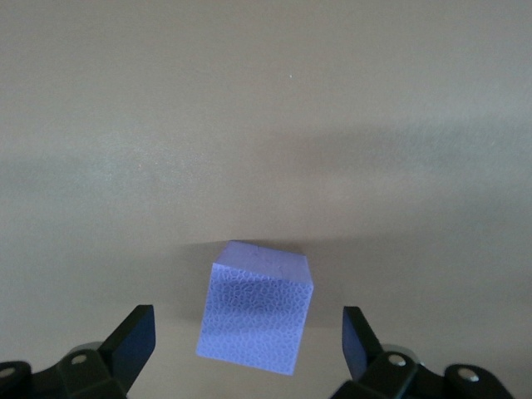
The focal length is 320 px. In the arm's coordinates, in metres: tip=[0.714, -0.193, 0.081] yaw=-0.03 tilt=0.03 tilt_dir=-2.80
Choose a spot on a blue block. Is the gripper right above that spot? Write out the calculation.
Blue block: pixel (261, 287)
Spot straight below the gripper: (252, 303)
Gap right in the image ≈ 0.005 m
Gap up in the image ≈ 0.010 m
Image right, in the arm's axes = (cos(yaw), sin(yaw)) = (cos(-0.03), sin(-0.03)) = (1.000, -0.030)
Image up, in the arm's axes = (-sin(yaw), cos(yaw)) = (0.030, 1.000)
Move = gap right * image right + gap up * image up = 0.005 * (1.000, -0.030) + 0.010 * (0.030, 1.000) = (0.005, 0.010) m
Goal = tip + move = (0.714, -0.193) + (0.005, 0.010) = (0.719, -0.183) m
Distance to move = sqrt(0.005^2 + 0.010^2) = 0.011 m
Lined up (within 0.02 m)? 0.011 < 0.02, so yes
